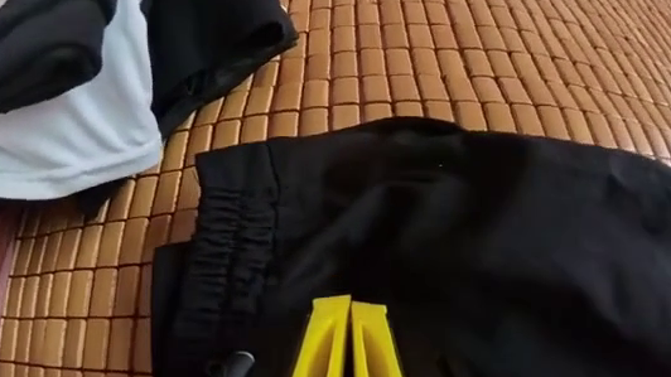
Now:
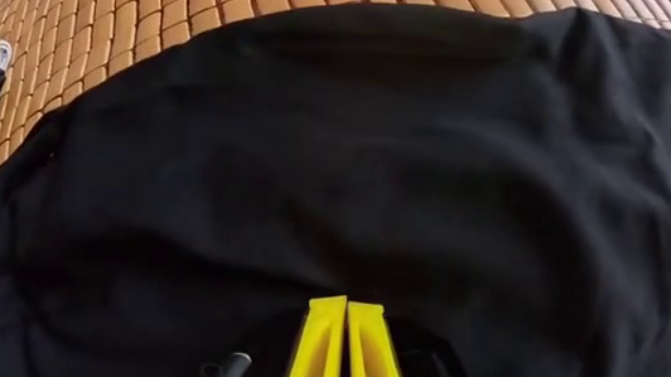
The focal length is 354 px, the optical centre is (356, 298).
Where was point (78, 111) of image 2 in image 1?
[519, 153]
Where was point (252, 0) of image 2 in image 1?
[582, 118]
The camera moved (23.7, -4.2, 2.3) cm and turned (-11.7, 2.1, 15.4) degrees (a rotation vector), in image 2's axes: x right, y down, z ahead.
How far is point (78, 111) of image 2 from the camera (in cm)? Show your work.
Match in image 1: (519, 153)
Lens distortion: too large to triangulate
Depth ≈ 16.1 cm
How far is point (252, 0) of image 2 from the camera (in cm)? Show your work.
Match in image 1: (582, 118)
Lens distortion: too large to triangulate
Depth ≈ 22.1 cm
